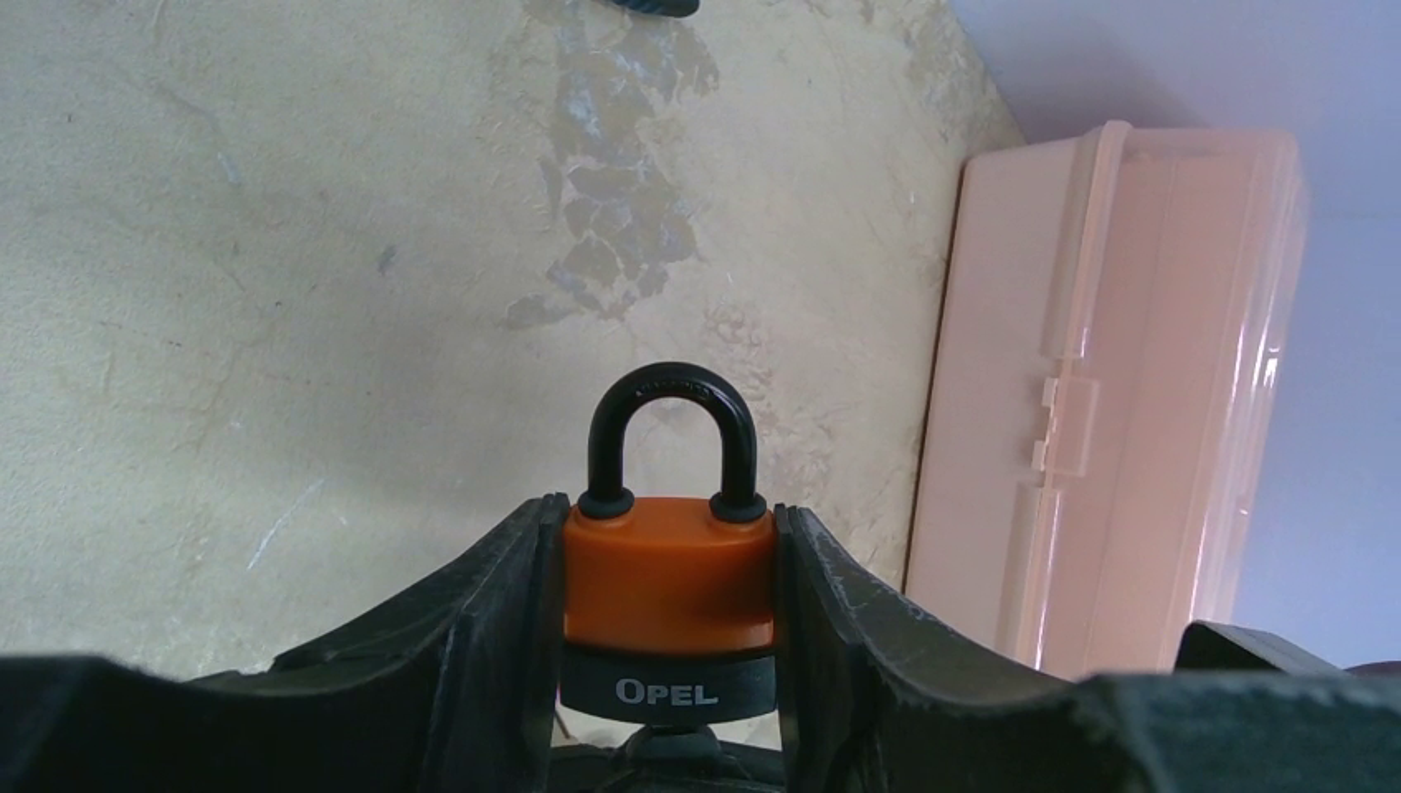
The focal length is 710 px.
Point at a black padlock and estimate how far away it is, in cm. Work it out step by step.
Position in the image: (668, 557)
Endpoints: (667, 362), (667, 724)
Size in the image = 724 - 362 = 362 px
Actual size ≈ 7.2 cm
Depth = focal length · actual size / size in the image = 710 · 7.2 / 362 = 14.1 cm
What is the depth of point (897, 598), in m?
0.09
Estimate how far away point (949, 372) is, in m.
0.57
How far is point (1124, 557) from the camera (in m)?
0.48
